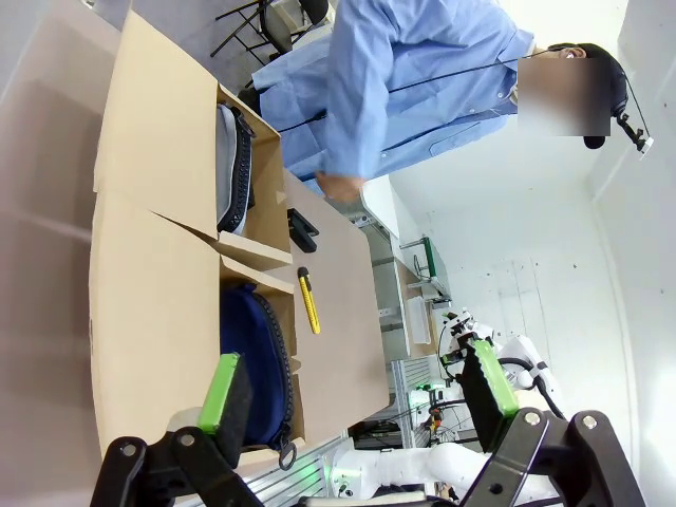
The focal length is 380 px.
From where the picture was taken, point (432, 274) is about 252.0 cm away.
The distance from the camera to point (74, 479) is 26.2 cm.
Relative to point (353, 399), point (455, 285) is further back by 280.3 cm.
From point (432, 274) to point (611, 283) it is 204.4 cm.
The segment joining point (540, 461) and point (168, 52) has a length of 50.4 cm.
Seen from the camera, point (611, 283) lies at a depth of 301.5 cm.
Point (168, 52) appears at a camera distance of 38.7 cm.
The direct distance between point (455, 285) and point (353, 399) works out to 302.9 cm.
